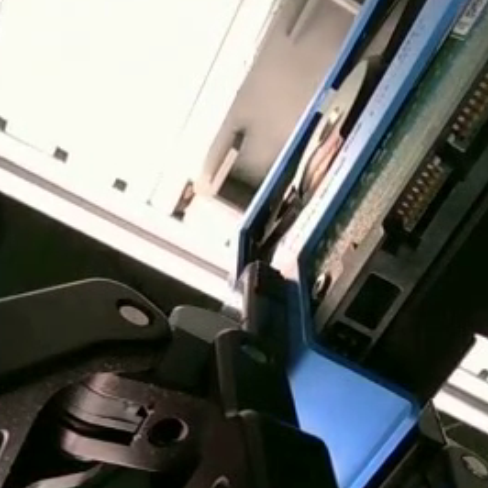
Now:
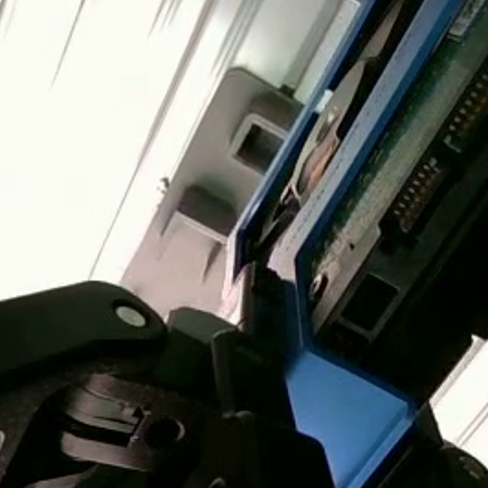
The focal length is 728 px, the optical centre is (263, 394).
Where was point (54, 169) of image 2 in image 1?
out of view
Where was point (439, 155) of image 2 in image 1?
moved
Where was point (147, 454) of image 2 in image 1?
on the gripper
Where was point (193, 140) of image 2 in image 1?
out of view
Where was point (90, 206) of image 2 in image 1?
[206, 3]
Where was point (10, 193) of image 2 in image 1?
out of view
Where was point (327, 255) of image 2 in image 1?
moved
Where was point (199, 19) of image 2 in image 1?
out of view
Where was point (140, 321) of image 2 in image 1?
on the gripper
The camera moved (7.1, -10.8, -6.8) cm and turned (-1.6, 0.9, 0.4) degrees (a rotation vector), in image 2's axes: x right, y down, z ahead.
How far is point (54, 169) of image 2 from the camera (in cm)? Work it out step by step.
In image 1: out of view, so can't triangulate
Estimated depth ≈ 45.0 cm
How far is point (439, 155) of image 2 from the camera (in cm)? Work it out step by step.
In image 1: it moved, so can't triangulate
Estimated depth ≈ 12.1 cm
